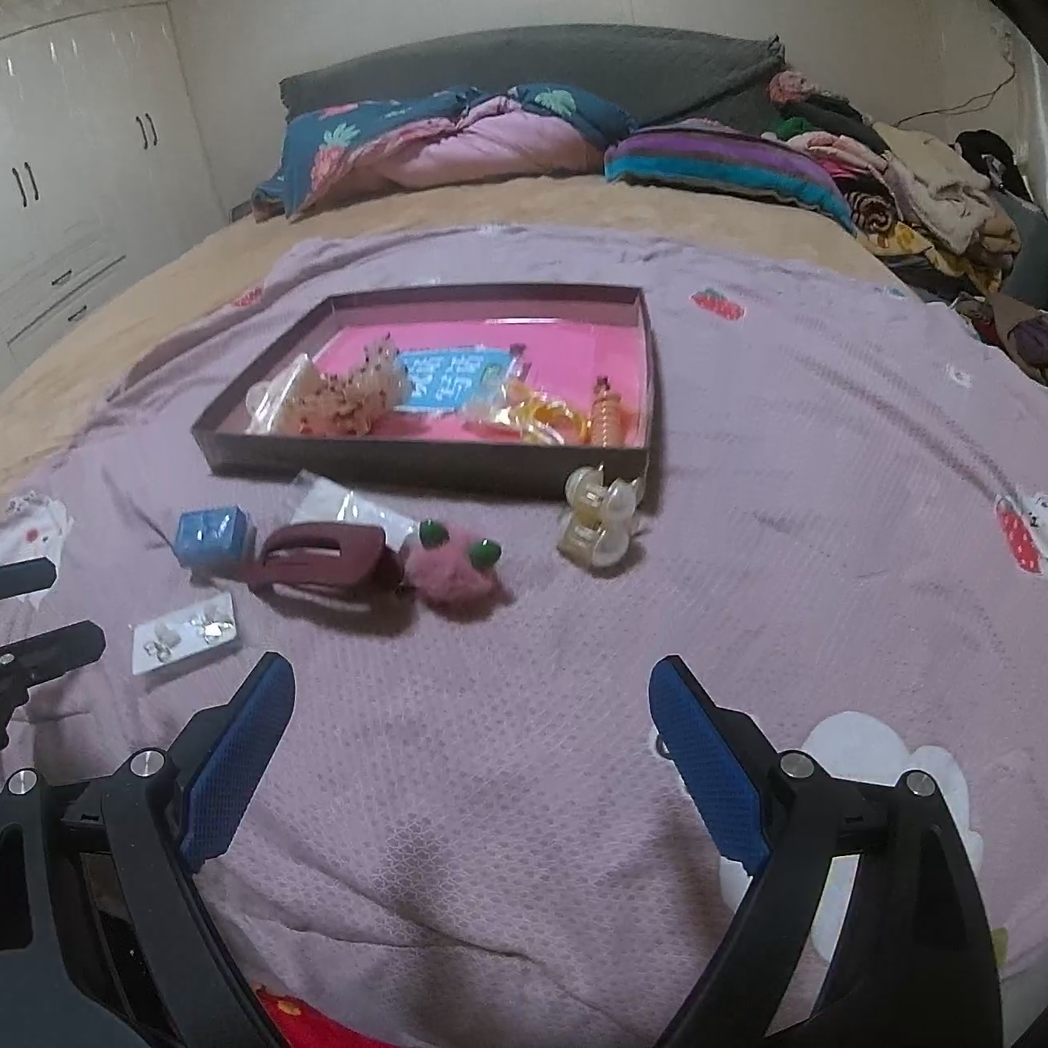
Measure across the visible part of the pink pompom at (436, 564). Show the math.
Actual size ≈ 4.3 cm
Opposite edges: (403, 557), (497, 579)
Size in pixels = √((497 - 403)² + (579 - 557)²) = 97 px
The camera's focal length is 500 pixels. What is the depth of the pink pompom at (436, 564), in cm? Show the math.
Distance from the camera = focal length · actual size / size in pixels = 500 · 4.3 / 97 = 22.2 cm
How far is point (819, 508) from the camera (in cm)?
22.4
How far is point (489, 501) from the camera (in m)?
0.265
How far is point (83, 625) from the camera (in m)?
0.155
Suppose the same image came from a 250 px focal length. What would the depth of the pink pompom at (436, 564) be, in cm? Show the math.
Distance from the camera = focal length · actual size / size in pixels = 250 · 4.3 / 97 = 11.1 cm
